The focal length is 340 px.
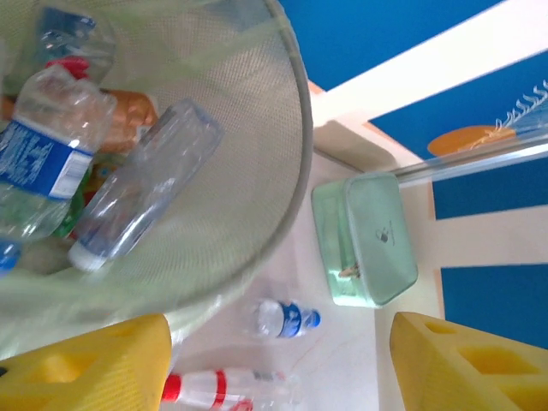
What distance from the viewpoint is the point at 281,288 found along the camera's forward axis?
58.3cm

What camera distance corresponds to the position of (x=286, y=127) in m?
0.25

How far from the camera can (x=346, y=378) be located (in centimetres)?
66.2

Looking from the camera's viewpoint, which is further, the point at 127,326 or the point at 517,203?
the point at 517,203

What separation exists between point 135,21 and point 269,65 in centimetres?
12.3

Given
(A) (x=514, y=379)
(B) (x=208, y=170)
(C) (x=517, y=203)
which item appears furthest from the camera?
(C) (x=517, y=203)

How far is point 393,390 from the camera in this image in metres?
0.78

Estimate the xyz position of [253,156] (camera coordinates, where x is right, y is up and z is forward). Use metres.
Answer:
(-0.016, 0.038, 0.261)

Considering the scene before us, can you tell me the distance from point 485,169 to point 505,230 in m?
0.14

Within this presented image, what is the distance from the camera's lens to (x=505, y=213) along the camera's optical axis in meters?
0.69

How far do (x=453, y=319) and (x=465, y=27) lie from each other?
57.7cm

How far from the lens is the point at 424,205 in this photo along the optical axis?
0.82 metres

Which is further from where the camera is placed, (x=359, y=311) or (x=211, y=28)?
(x=359, y=311)

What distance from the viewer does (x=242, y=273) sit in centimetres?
18.6

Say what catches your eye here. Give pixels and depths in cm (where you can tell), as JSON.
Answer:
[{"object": "clear bottle", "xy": [141, 193]}, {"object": "blue-labelled bottle", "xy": [44, 159], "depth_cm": 22.6}]

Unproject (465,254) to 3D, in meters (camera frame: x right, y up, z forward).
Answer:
(0.418, -0.109, 0.732)

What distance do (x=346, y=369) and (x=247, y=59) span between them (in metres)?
0.62

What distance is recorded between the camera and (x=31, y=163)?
223 millimetres
